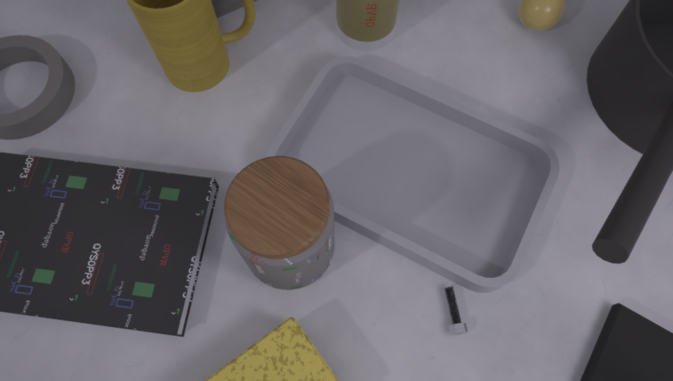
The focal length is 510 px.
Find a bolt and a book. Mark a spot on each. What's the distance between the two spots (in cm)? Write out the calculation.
Bolt: at (454, 313), depth ~ 41.6 cm
Book: at (101, 242), depth ~ 42.7 cm
Offset in the image plane ~ 29.7 cm
Depth offset = 42.7 - 41.6 = 1.1 cm
Distance = sqrt(offset in the image plane**2 + depth offset**2) = sqrt(29.7**2 + 1.1**2) = 29.7 cm
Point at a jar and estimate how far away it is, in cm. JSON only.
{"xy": [281, 221], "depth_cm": 33.9}
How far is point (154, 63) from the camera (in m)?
0.52
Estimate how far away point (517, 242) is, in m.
0.43
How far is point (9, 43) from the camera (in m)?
0.50
